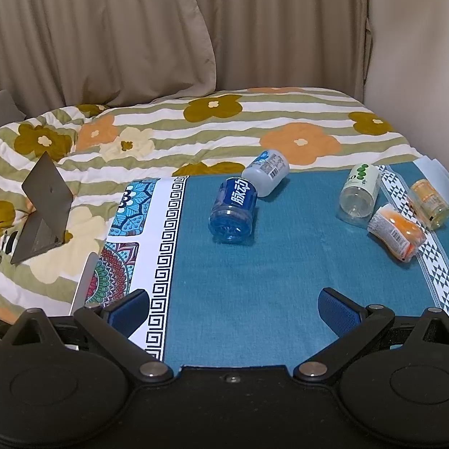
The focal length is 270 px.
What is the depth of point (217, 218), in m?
0.382
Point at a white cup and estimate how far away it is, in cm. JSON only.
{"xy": [267, 172], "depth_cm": 44.0}
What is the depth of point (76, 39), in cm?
100.3
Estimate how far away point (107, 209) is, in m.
0.764
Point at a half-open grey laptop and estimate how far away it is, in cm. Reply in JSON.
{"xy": [42, 214], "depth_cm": 59.3}
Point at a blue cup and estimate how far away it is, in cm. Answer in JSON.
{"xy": [233, 210], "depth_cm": 37.9}
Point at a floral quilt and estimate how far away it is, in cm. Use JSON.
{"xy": [202, 131], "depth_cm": 101.7}
